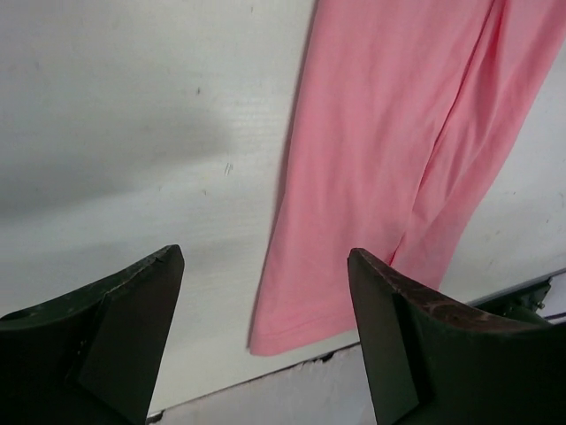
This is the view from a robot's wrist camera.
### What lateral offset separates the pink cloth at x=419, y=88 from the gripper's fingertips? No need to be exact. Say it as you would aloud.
right by ten centimetres

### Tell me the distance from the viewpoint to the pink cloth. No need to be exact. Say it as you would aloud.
twenty-three centimetres

